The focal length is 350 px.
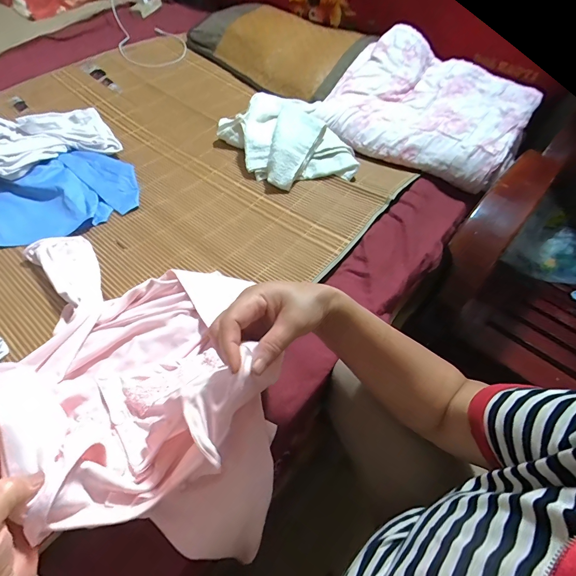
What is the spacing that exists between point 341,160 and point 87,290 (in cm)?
54.3

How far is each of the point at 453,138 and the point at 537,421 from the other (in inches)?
24.03

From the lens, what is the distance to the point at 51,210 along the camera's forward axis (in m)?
0.643

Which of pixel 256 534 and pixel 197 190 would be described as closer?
pixel 256 534

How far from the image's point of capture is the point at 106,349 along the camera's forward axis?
1.527ft

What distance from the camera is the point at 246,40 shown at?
0.999m

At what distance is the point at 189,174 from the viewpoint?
76.6 cm

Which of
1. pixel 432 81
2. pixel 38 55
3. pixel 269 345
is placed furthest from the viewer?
pixel 38 55

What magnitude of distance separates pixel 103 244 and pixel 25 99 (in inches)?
24.20

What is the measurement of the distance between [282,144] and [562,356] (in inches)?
26.95

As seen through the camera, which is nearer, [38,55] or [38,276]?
[38,276]

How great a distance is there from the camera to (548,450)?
0.262 m

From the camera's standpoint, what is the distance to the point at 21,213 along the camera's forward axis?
2.080 ft

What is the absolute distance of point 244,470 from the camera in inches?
15.60

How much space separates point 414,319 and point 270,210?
1.193ft

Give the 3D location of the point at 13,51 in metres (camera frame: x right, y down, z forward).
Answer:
(-0.890, -0.767, 1.120)

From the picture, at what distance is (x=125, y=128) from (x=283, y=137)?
1.426ft

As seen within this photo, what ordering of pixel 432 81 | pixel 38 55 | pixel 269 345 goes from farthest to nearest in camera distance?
pixel 38 55 > pixel 432 81 > pixel 269 345

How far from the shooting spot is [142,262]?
60.4 centimetres

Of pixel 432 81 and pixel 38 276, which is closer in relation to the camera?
pixel 38 276

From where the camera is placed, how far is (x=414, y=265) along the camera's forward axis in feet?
2.034

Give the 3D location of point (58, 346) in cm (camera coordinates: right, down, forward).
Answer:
(-30.2, 7.7, 45.5)

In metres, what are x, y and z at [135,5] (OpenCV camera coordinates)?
(-0.580, -1.074, 1.315)
